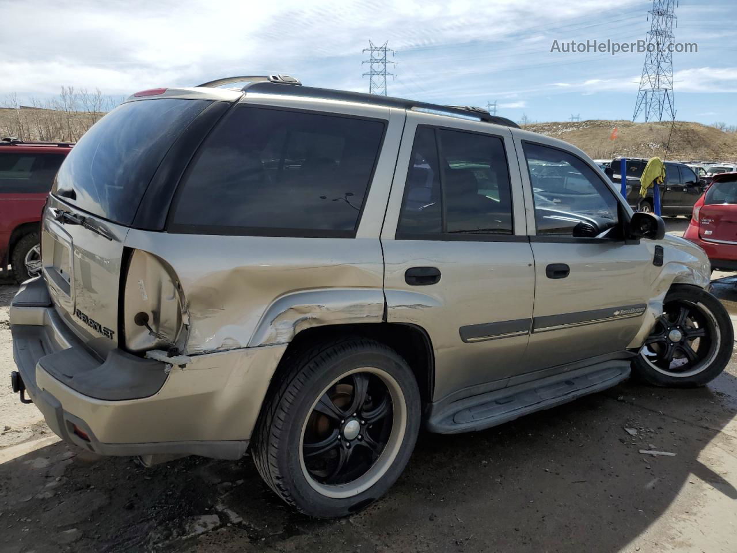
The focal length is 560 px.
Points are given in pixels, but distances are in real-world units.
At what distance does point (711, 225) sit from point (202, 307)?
8.18 metres

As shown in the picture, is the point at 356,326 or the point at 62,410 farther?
the point at 356,326

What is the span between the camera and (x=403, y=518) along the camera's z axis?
2688mm

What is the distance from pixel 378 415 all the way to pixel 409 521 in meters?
0.51

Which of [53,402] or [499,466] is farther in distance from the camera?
[499,466]

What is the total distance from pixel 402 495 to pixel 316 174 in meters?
1.67

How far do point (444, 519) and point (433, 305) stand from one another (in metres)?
1.02

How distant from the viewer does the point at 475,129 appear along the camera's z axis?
308cm

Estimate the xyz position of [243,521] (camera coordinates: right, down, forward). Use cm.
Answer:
(-57, 112, 259)

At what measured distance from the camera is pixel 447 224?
286 centimetres

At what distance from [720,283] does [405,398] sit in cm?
830

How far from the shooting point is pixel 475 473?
10.3ft

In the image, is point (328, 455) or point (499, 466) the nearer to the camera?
point (328, 455)

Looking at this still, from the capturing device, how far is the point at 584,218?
364 centimetres

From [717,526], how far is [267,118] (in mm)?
2892

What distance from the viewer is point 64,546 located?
7.71 feet

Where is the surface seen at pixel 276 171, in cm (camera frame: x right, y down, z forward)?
(-39, -44, 236)

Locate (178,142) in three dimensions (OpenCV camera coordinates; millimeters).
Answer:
(-740, -522, 2197)

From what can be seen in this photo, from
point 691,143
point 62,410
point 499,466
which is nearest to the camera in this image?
point 62,410

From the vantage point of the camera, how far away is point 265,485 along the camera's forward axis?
287cm

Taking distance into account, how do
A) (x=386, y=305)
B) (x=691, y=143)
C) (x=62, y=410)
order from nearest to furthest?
(x=62, y=410) < (x=386, y=305) < (x=691, y=143)

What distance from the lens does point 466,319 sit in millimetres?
2871

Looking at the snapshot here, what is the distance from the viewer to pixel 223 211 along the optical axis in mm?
2201
